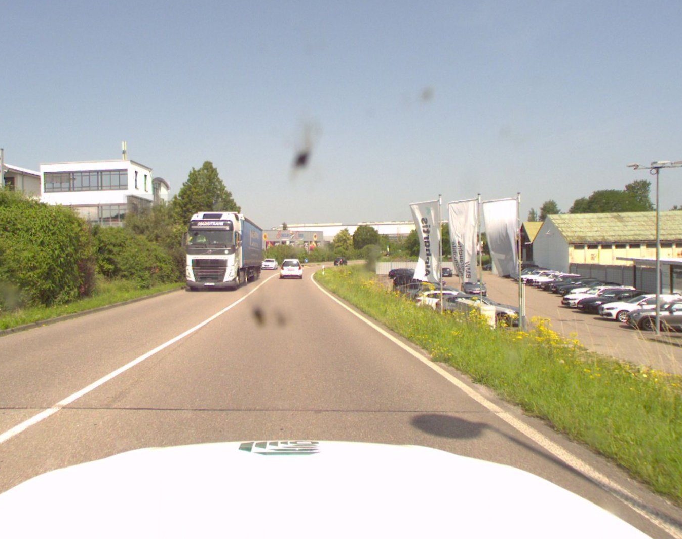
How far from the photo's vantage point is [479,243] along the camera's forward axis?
72.5ft

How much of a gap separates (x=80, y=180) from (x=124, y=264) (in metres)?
43.9

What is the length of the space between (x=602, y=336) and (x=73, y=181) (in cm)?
5824

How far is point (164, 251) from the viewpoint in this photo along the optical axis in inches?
1042

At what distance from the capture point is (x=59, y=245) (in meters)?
13.8

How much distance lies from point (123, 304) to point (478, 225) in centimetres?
1486

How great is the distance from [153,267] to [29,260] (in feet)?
38.1

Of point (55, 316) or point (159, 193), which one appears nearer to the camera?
point (55, 316)

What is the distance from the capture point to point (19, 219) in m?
13.0

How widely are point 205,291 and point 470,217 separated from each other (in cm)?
1287

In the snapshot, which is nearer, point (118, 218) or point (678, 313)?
point (678, 313)

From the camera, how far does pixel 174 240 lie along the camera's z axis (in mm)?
28134

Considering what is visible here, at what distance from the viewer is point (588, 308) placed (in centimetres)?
3214

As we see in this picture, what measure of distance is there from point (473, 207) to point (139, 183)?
50316mm

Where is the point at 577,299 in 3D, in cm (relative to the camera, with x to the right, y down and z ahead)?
(1508, 187, 3490)

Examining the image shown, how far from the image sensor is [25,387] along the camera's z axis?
5.71m

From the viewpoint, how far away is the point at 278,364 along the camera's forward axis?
710 centimetres

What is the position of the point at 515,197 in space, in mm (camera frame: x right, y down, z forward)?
(7168, -3041, 22107)

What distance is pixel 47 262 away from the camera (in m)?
13.0

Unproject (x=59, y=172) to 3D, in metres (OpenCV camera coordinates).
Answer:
(-35.50, -11.95, 56.75)

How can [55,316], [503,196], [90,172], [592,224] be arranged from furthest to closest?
[592,224] > [90,172] > [503,196] > [55,316]

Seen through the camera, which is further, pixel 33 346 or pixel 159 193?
pixel 159 193

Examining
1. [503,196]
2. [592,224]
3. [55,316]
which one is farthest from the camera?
[592,224]
